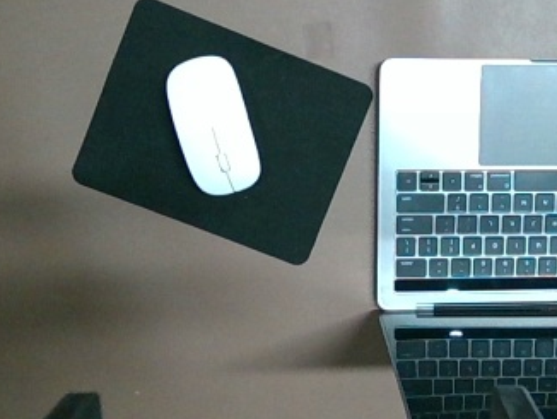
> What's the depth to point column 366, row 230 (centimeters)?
around 55.9 cm
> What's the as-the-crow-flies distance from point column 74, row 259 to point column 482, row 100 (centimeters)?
around 36.4 cm
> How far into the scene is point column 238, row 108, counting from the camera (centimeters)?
around 52.6 cm
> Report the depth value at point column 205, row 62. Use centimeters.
around 52.5 cm
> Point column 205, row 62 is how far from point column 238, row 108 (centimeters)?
around 4.5 cm
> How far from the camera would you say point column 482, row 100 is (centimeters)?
around 52.9 cm
